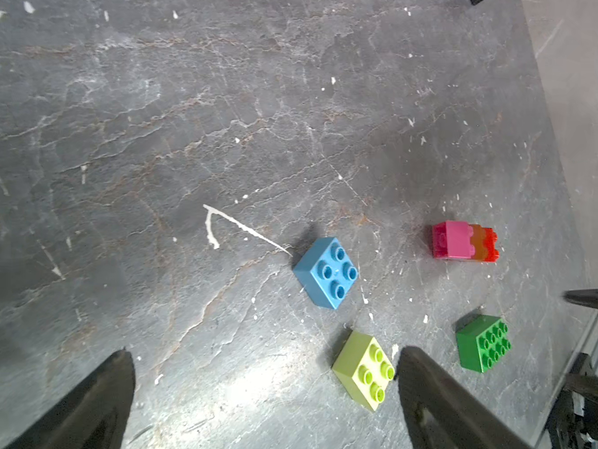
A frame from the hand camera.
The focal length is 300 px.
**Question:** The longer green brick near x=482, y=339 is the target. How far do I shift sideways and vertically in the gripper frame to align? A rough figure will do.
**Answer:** 8 in right and 6 in down

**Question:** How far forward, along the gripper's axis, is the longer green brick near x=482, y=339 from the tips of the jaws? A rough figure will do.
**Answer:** 5 in

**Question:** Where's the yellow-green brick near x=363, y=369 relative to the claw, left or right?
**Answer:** right

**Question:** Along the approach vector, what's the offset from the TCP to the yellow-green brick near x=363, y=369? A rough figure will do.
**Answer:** 3 in

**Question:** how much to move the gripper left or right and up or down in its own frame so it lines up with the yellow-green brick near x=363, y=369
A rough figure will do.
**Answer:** 3 in right and 4 in down

